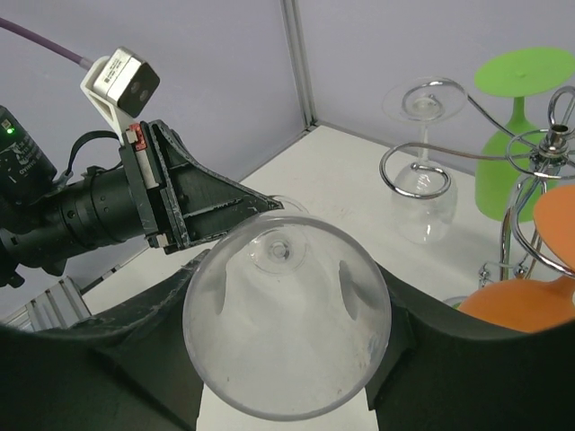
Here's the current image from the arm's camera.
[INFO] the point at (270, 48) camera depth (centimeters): 83.6
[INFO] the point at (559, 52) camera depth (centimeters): 30.2
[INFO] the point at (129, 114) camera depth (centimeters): 26.9
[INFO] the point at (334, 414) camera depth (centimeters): 44.5
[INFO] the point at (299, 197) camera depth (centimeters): 75.9
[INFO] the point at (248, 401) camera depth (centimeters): 9.1
